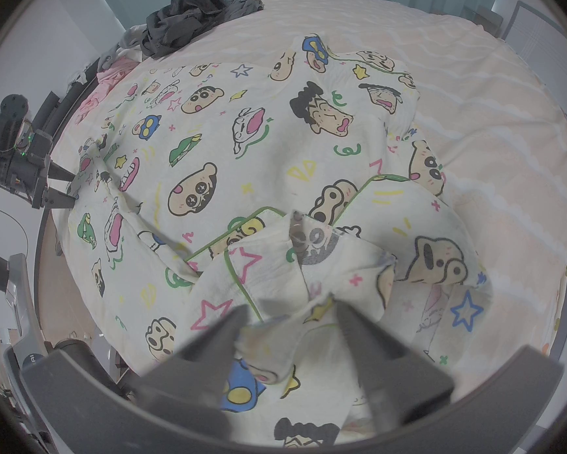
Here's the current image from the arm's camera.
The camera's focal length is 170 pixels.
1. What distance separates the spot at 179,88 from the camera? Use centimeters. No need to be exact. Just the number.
18
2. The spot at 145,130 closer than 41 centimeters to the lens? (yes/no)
yes
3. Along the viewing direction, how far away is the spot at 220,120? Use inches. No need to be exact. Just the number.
6
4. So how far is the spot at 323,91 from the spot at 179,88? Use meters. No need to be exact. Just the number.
0.21
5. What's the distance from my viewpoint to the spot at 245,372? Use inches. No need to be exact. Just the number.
4
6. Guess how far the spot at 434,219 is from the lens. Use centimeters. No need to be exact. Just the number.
8
